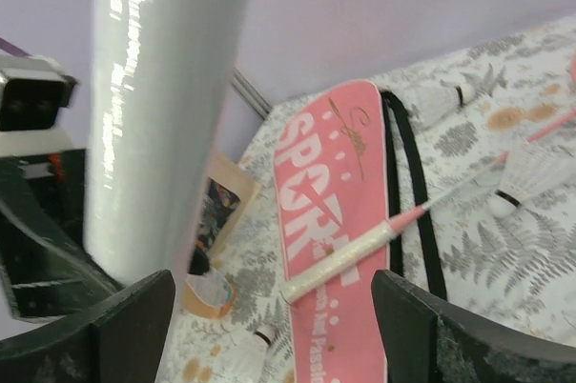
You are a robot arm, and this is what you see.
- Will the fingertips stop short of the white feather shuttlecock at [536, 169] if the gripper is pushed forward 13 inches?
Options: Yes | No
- No
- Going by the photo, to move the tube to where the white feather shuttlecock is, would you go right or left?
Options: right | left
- right
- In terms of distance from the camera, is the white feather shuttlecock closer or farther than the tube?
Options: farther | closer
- farther
